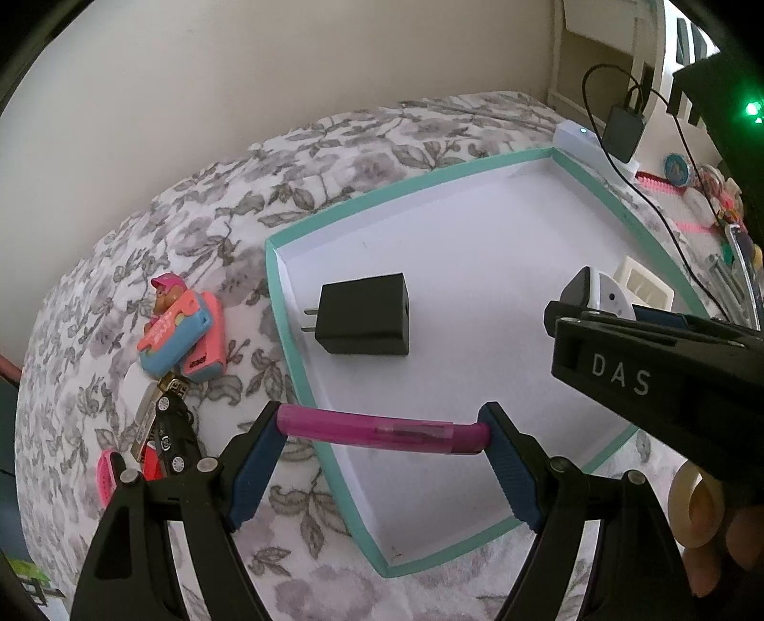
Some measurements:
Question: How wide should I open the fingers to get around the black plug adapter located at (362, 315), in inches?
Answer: About 2.1 in.

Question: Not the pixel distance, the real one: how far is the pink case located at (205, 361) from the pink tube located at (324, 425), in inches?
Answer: About 5.0 in.

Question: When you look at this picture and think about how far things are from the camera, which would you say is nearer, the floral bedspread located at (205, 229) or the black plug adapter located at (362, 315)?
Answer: The black plug adapter.

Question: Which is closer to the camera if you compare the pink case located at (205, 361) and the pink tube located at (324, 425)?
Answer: The pink tube.

